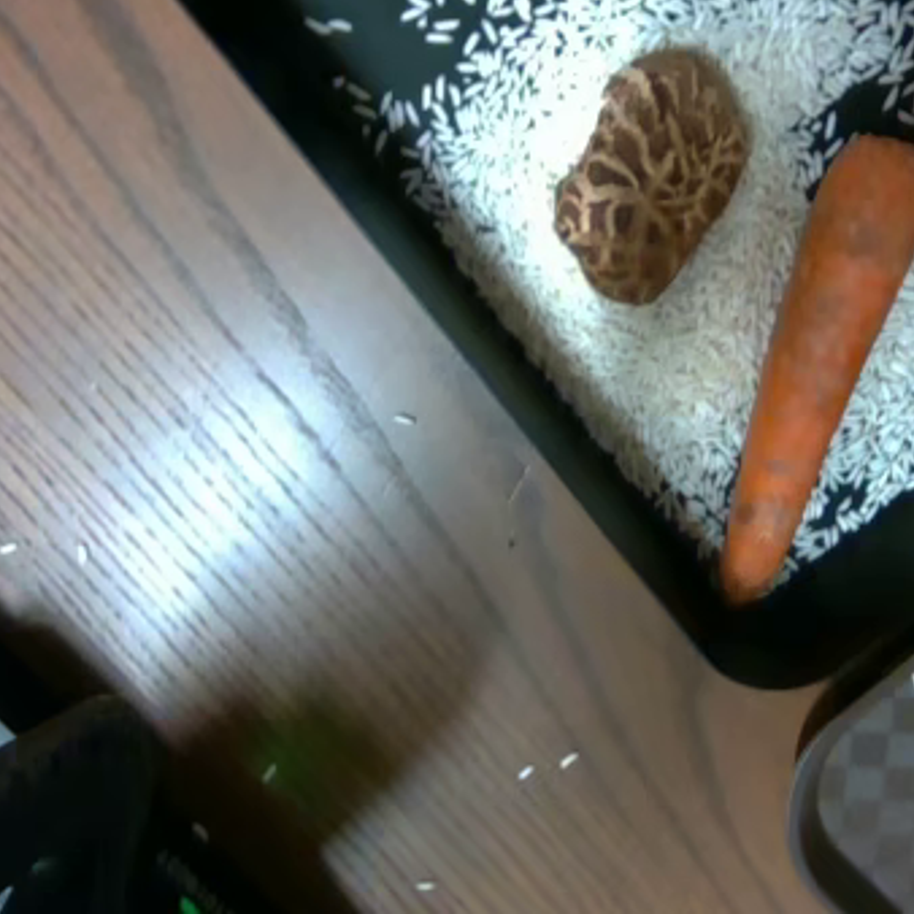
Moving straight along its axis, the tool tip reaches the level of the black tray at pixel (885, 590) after 14 cm.
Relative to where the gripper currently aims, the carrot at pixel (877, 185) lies 8 cm right and 3 cm up.
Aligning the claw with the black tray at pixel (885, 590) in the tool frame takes 10 cm right and 9 cm down.
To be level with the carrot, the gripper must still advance 15 cm.
